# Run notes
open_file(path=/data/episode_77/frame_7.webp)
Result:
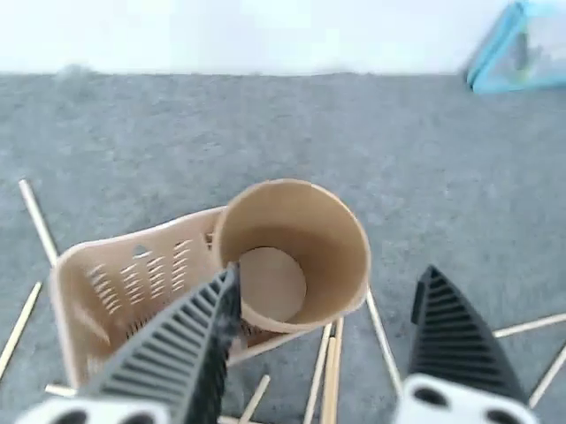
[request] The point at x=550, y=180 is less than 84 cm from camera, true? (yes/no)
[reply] Yes
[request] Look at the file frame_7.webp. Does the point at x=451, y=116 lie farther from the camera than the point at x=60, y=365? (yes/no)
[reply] Yes
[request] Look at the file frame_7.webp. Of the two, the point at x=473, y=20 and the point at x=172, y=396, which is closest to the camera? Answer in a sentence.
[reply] Pretty sure it's the point at x=172, y=396.
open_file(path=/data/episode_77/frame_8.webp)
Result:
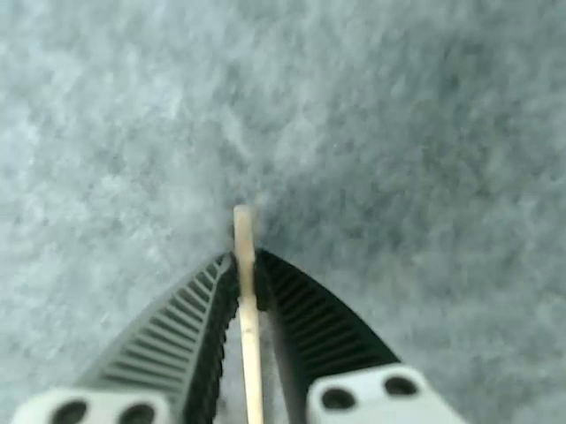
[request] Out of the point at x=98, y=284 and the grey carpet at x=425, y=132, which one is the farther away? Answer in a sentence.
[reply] That would be the point at x=98, y=284.
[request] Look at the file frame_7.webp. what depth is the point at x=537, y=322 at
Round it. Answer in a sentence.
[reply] The depth is 40 cm.
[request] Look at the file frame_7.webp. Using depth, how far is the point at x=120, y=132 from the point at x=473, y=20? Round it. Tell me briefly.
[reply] Close to 43 cm.
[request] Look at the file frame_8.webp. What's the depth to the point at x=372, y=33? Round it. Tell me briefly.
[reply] Looks like 9 cm.
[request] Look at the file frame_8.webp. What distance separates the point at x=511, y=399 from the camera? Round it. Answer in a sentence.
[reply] It's 16 cm away.
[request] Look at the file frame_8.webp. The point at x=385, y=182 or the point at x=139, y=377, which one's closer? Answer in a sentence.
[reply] The point at x=139, y=377 is nearer the lens.
